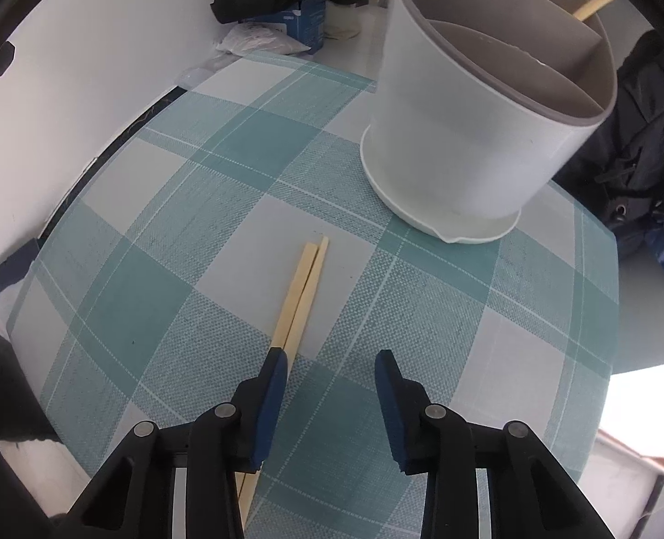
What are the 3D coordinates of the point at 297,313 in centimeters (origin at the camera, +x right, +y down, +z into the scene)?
(-1.7, 2.1, 13.6)

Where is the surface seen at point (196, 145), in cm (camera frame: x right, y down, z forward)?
(-10.1, -9.4, 17.9)

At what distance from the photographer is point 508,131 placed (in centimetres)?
7.8

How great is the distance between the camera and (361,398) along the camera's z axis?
0.402 feet

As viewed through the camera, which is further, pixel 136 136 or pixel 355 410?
pixel 136 136

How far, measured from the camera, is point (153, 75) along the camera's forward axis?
2.122 ft

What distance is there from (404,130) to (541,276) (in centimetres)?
13.5

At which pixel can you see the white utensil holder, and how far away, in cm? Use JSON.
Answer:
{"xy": [472, 150], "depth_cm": 9.4}

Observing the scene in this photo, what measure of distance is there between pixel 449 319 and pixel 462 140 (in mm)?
91

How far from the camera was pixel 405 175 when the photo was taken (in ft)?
0.433

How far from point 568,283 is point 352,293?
163mm

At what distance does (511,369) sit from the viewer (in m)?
0.129

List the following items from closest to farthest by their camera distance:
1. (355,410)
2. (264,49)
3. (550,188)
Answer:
(355,410), (550,188), (264,49)

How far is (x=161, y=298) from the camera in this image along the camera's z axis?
135 mm

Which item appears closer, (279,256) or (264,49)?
(279,256)

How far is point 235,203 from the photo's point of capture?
161 mm

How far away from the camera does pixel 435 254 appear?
15.5cm

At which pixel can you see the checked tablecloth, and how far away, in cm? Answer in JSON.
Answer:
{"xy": [179, 224], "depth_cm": 15.3}

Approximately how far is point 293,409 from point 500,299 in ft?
0.429
